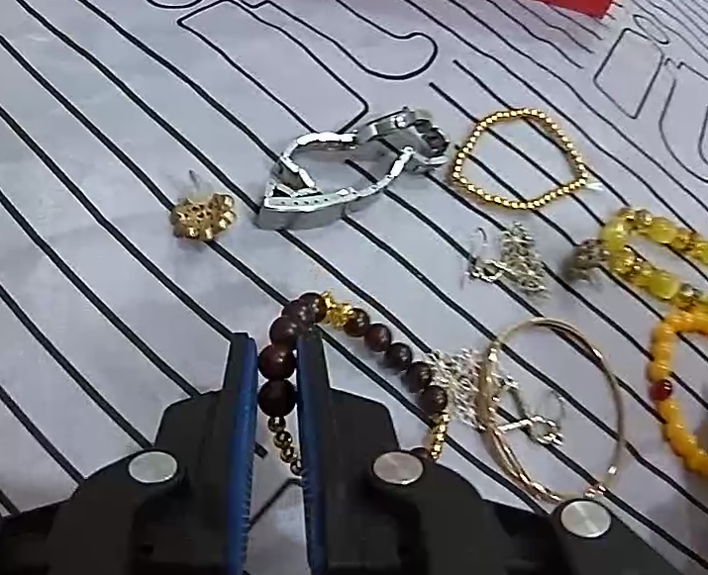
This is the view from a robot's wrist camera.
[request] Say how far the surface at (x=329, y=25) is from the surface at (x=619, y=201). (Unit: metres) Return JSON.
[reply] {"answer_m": 0.139}
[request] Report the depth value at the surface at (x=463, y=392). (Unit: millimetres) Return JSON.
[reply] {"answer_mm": 176}
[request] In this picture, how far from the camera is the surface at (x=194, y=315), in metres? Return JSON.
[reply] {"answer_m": 0.163}
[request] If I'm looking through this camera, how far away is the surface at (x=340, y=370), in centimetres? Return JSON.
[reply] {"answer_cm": 16.8}
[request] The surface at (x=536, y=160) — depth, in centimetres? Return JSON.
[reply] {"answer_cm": 22.7}
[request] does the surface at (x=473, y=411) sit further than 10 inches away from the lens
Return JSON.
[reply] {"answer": false}
